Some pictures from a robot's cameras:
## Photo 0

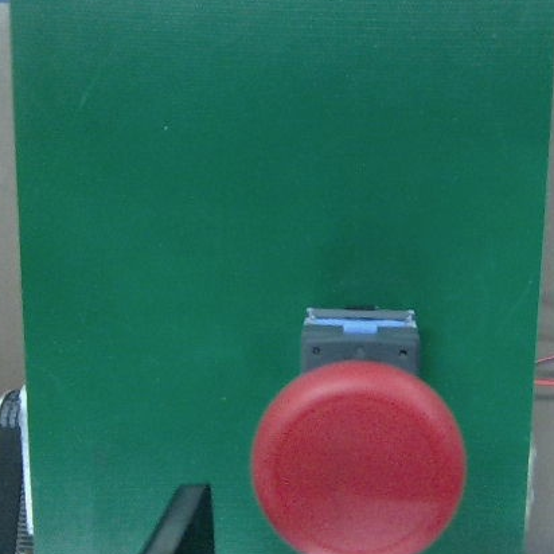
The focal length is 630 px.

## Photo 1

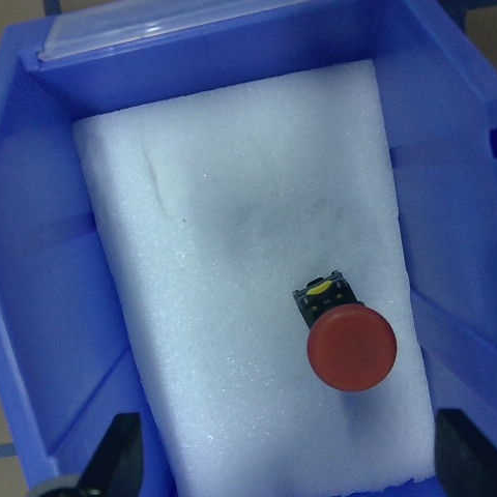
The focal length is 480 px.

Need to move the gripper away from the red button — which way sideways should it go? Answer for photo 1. Left.
